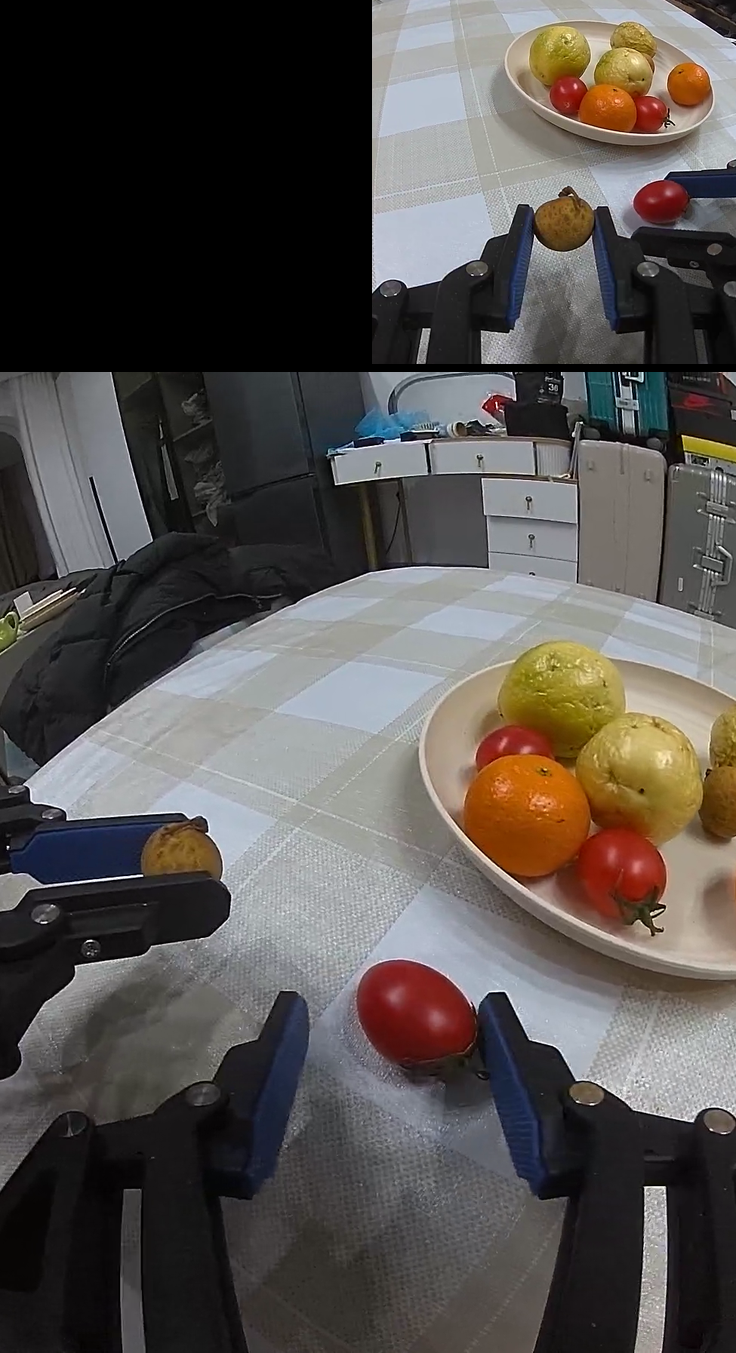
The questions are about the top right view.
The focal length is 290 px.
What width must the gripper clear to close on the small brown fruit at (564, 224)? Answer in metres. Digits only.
0.024

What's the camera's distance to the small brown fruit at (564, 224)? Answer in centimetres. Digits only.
10.1

